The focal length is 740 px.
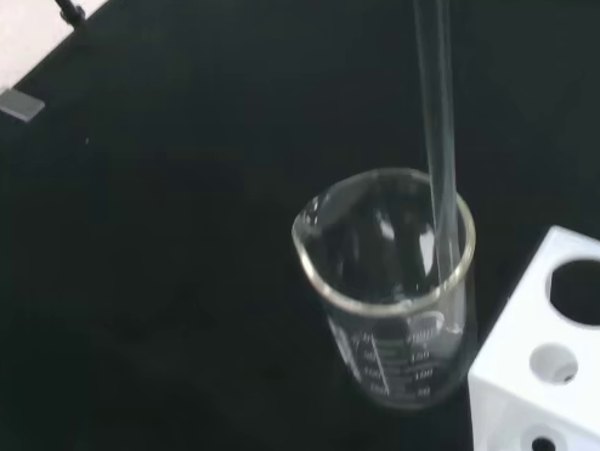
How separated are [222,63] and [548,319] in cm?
33.3

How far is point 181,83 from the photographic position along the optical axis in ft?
1.698

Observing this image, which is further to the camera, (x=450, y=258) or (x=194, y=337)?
(x=194, y=337)

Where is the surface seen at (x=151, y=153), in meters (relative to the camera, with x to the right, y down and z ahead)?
(-0.096, -0.046, 0.481)

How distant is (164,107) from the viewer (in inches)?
19.89

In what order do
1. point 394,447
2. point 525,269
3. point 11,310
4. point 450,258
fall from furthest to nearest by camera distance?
point 11,310, point 525,269, point 394,447, point 450,258

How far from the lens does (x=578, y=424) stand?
0.767 ft

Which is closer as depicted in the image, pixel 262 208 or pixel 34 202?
pixel 262 208

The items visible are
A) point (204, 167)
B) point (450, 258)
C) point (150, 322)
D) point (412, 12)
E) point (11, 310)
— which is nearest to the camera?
point (450, 258)

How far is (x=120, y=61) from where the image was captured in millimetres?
547

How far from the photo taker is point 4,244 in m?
0.460

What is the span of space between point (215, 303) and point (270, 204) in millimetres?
69

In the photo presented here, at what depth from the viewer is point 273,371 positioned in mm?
368

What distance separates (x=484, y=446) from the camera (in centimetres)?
30.6

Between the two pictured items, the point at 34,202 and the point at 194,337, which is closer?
the point at 194,337

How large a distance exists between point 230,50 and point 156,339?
0.229 meters

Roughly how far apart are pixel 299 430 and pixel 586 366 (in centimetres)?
14.7

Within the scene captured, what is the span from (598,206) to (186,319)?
0.734ft

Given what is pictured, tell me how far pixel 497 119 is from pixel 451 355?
18.0 cm

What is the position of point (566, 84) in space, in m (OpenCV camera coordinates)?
(0.159, -0.084, 0.438)

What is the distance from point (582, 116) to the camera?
421mm

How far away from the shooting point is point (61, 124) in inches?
20.41

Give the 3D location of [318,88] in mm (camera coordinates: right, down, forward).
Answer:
(12, -90, 484)
